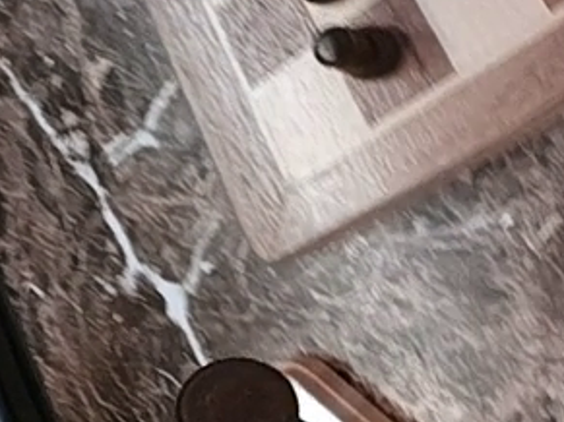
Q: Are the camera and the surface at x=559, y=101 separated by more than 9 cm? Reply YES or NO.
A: YES
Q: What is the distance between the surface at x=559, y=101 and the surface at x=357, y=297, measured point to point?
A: 9.7 cm or so.
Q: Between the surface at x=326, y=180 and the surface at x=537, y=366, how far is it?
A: approx 8.7 cm
